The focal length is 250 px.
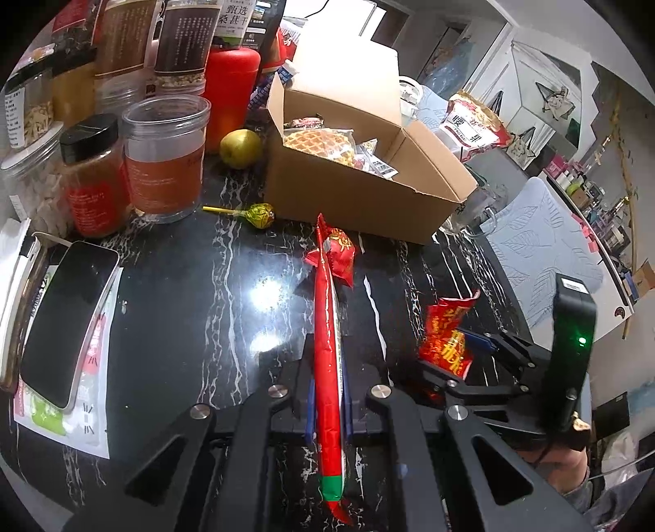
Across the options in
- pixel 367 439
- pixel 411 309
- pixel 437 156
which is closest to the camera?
pixel 367 439

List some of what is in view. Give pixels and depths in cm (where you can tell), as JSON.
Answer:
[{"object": "yellow fruit", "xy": [240, 148], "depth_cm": 26.1}, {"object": "phone", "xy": [66, 319]}, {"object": "flat red-and-white snack bag", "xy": [328, 327], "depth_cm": 9.6}, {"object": "red canister", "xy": [231, 98], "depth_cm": 23.9}]

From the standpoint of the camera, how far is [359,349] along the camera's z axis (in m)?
0.22

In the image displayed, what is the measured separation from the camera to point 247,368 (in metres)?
0.17

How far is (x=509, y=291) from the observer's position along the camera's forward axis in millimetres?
396

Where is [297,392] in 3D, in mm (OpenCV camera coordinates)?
(-10, 40, 79)

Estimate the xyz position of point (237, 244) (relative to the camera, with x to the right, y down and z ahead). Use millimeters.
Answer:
(-86, -31, 231)

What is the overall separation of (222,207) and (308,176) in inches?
4.00

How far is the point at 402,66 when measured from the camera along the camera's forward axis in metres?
2.39

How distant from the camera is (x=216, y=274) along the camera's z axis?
0.20 meters

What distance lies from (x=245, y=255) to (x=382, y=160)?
377mm

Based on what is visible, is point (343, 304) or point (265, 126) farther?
point (265, 126)

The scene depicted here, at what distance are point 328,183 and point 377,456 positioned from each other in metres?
0.25

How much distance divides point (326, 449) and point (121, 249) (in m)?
0.23

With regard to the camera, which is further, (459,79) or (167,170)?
(459,79)

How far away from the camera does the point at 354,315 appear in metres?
0.23

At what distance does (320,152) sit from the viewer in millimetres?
264

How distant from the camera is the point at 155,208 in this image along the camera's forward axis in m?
0.19
